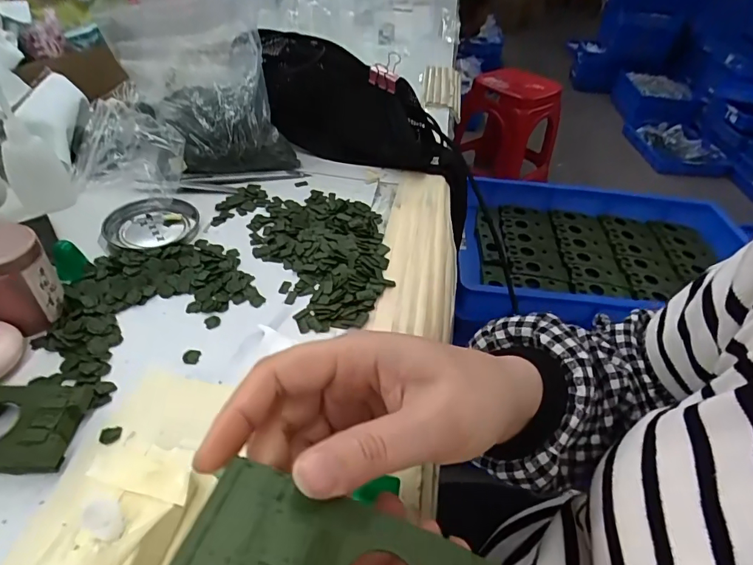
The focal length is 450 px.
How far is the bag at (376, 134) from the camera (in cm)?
53.5
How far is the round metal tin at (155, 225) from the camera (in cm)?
41.1
